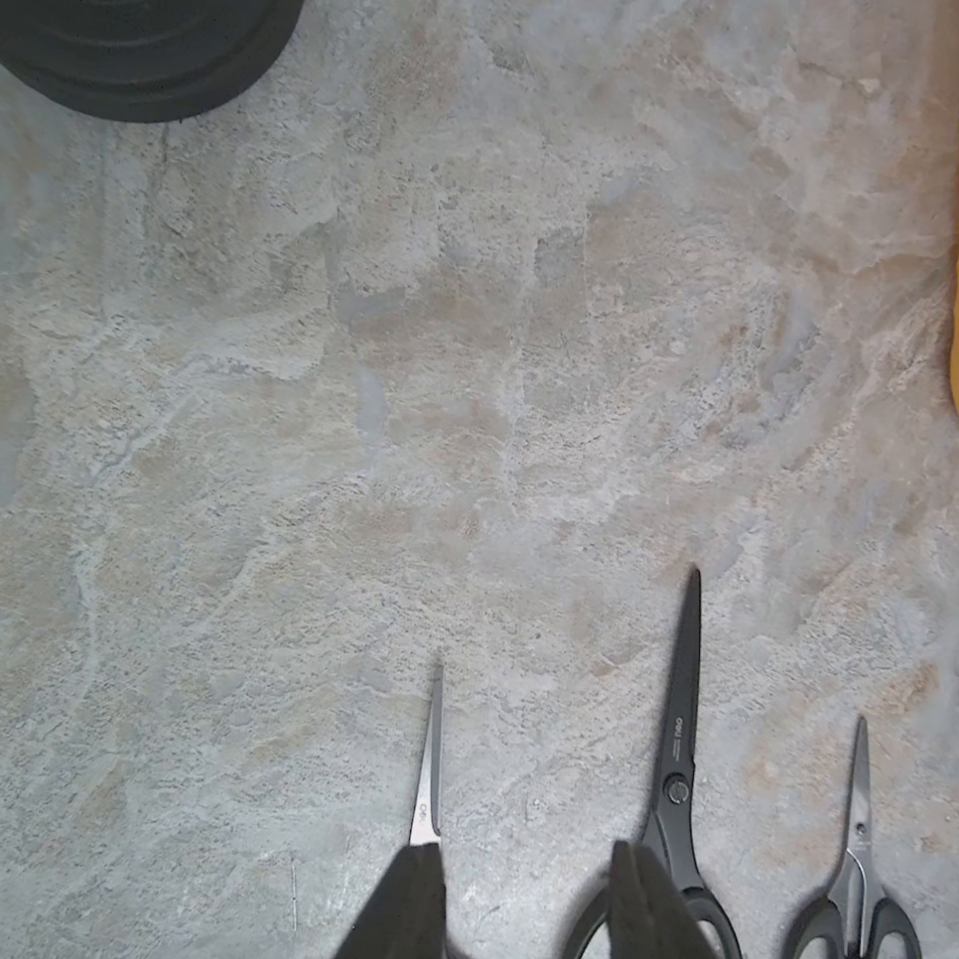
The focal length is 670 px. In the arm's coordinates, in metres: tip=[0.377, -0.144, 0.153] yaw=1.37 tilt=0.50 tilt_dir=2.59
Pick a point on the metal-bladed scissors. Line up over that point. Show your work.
Metal-bladed scissors: at (851, 918)
Going straight down, the gripper lands at: (468, 629)
Gap right in the image ≈ 0.147 m
Gap up in the image ≈ -0.111 m
Image right, in the arm's axes = (cos(yaw), sin(yaw)) = (cos(1.37), sin(1.37)) = (0.199, 0.980)
Image up, in the arm's axes = (-sin(yaw), cos(yaw)) = (-0.980, 0.199)
Move = gap right × image right + gap up × image up = 0.147 × (0.199, 0.980) + (-0.111) × (-0.980, 0.199) = (0.138, 0.122) m
Target = tip + move = (0.377, -0.144) + (0.138, 0.122) = (0.515, -0.022) m
Length of the move = √(0.138² + 0.122²) = 0.184 m
Lined up before the move (within 0.02 m)? 0.184 ≥ 0.02, so no
